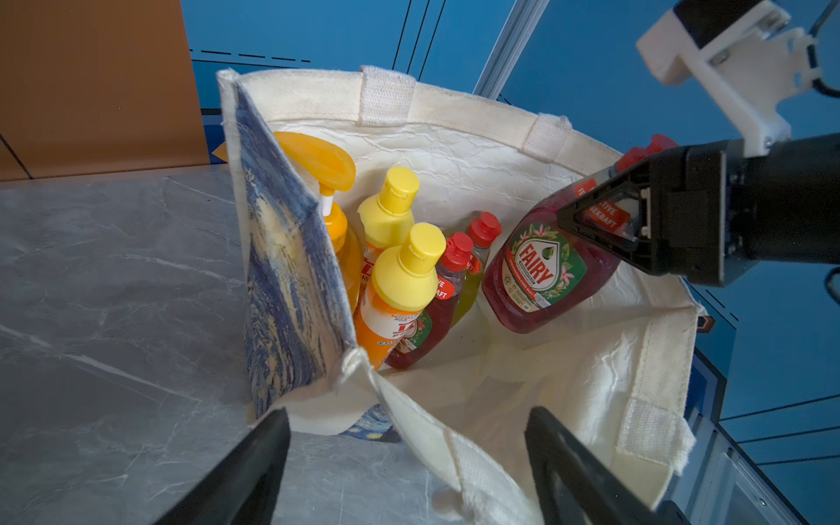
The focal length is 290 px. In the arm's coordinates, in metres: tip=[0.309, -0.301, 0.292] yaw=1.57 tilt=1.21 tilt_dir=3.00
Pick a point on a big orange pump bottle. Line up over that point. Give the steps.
Big orange pump bottle: pixel (317, 162)
Going straight down, the gripper lands at: (408, 426)
Offset right in the picture ≈ -0.053 m
Offset up in the picture ≈ 0.125 m
Picture right, in the arm's axes = (cos(yaw), sin(yaw)) = (cos(1.57), sin(1.57)) = (0.001, 1.000)
Picture up, in the arm's axes = (-sin(yaw), cos(yaw)) = (-1.000, 0.001)
Move = offset right × picture right + offset up × picture up = -0.053 × (0.001, 1.000) + 0.125 × (-1.000, 0.001) = (-0.125, -0.053) m
New position = tip + move = (0.309, -0.301) + (-0.125, -0.053) = (0.184, -0.354) m
Length of the move = √((-0.125)² + (-0.053)²) = 0.136 m
Lined up before the move (within 0.02 m)? 0.136 ≥ 0.02, so no
